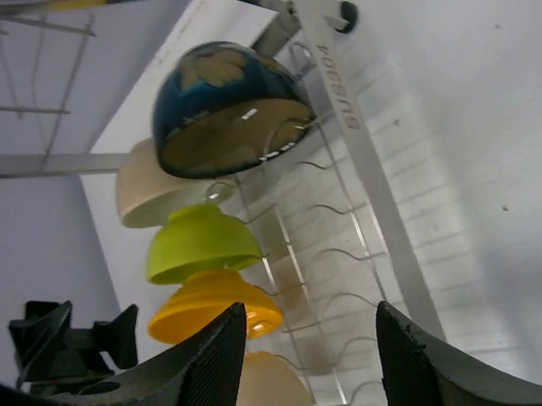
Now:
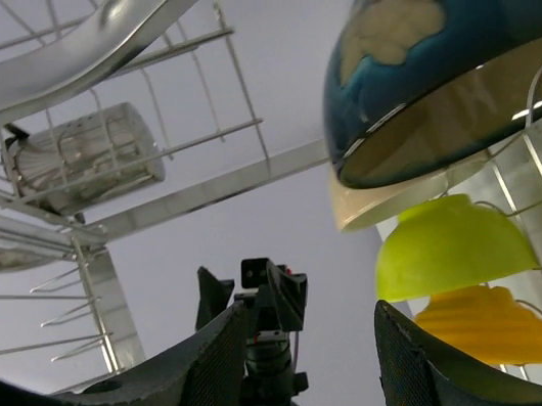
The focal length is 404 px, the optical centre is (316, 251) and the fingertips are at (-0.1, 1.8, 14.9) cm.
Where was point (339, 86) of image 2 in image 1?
[179, 90]
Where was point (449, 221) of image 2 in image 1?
[210, 220]
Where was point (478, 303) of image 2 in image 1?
[223, 281]
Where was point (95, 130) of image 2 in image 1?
out of view
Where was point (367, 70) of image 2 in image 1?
[200, 86]
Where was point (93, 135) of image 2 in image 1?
out of view
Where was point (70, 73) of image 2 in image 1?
out of view
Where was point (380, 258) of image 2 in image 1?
[153, 245]
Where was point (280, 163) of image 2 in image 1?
[55, 161]
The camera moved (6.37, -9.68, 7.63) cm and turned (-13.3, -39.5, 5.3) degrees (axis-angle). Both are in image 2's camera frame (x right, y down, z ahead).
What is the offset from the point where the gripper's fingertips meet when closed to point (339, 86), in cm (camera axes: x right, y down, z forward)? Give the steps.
Same point in image 1: (179, 90)
Lens distortion: small
Corrected for the turn = (179, 90) rotated by (13.3, 39.5, -5.3) degrees = (449, -33)
Parallax in y = -33 - 86 = -119 px
Pixels from centre = -33 - 251 = -284 px
Depth = (focal length * move down - pixels from centre * move ahead) / parallax = (404 * (-9.68) - (-284) * 7.63) / (-119) = (-3910.72 - (-2166.92)) / (-119) = -1743.8 / (-119) = 14.7 cm
Right of the camera = (x - centre x) * depth / focal length = (339 - 316) * 14.7 / 404 = 0.8 cm
Down from the camera = (y - centre y) * depth / focal length = (86 - 251) * 14.7 / 404 = -6.0 cm
Offset = (right, down, depth) - fingertips = (0.8, -6.0, 14.7) - (-0.1, 1.8, 14.9) = (0.9, -7.8, -0.2) cm
Is that point where the fingertips would close? no
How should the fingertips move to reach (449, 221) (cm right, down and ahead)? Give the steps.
Same point in image 1: (210, 220)
Lens distortion: small
Corrected for the turn = (210, 220) rotated by (13.3, 39.5, -5.3) degrees = (498, 110)
Parallax in y = 110 - 221 = -111 px
Pixels from centre = 110 - 251 = -141 px
Depth = (focal length * move down - pixels from centre * move ahead) / parallax = (404 * (-9.68) - (-141) * 7.63) / (-111) = (-3910.72 - (-1075.83)) / (-111) = -2834.89 / (-111) = 25.5 cm
Right of the camera = (x - centre x) * depth / focal length = (449 - 316) * 25.5 / 404 = 8.4 cm
Down from the camera = (y - centre y) * depth / focal length = (221 - 251) * 25.5 / 404 = -1.9 cm
Offset = (right, down, depth) - fingertips = (8.4, -1.9, 25.5) - (-0.1, 1.8, 14.9) = (8.5, -3.7, 10.6) cm
Is that point where the fingertips would close? no
